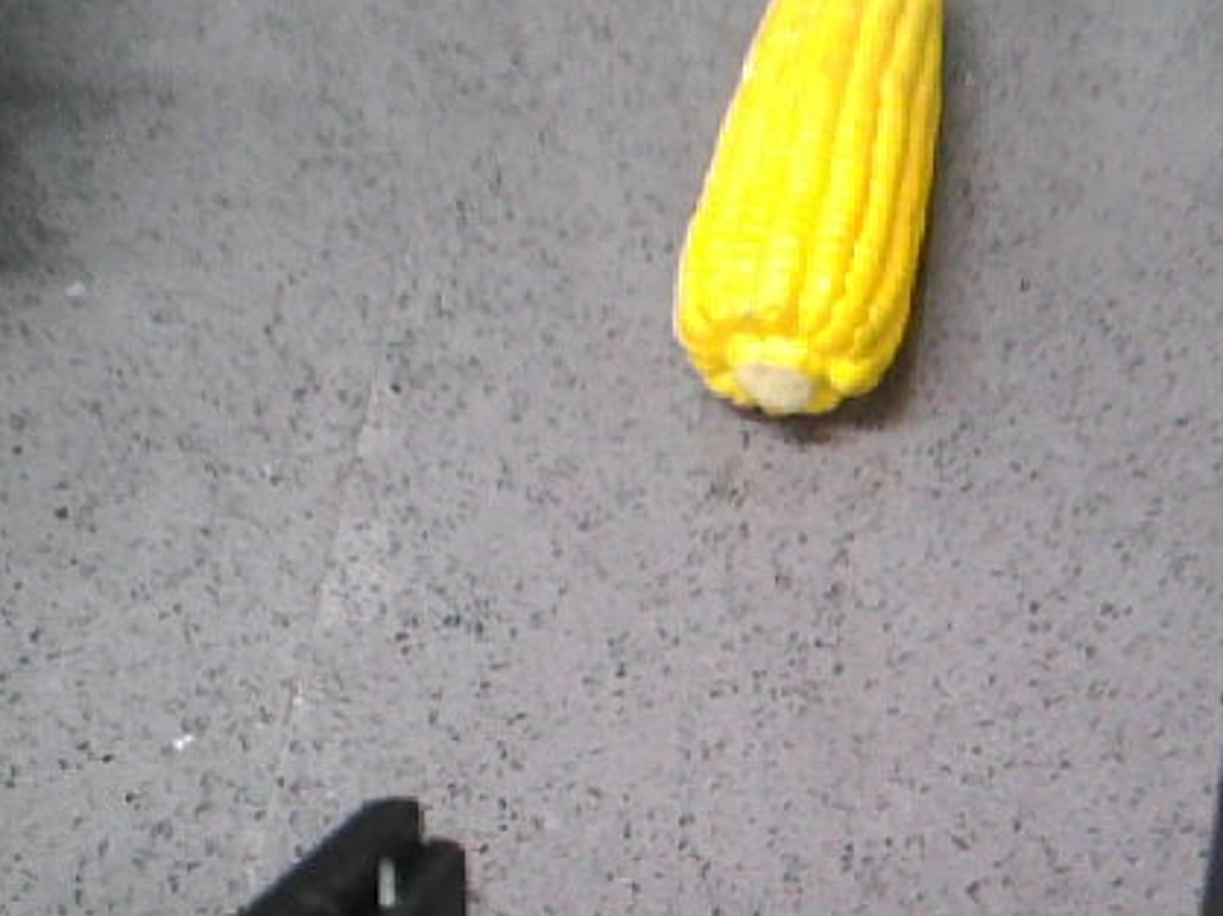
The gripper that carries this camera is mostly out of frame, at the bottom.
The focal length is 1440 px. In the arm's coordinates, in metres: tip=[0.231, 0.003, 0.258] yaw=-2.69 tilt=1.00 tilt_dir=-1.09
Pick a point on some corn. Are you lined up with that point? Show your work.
Corn: pixel (797, 264)
Where the gripper would land if it went straight down: below the image
Gap right in the image ≈ -0.009 m
Gap up in the image ≈ 0.172 m
Image right, in the arm's axes = (cos(yaw), sin(yaw)) = (cos(-2.69), sin(-2.69)) = (-0.900, -0.436)
Image up, in the arm's axes = (-sin(yaw), cos(yaw)) = (0.436, -0.900)
Move = gap right × image right + gap up × image up = -0.009 × (-0.900, -0.436) + 0.172 × (0.436, -0.900) = (0.083, -0.151) m
New position = tip + move = (0.231, 0.003) + (0.083, -0.151) = (0.314, -0.148) m
Length of the move = √(0.083² + (-0.151)²) = 0.172 m
Lined up (within 0.02 m)? 0.172 ≥ 0.02, so no
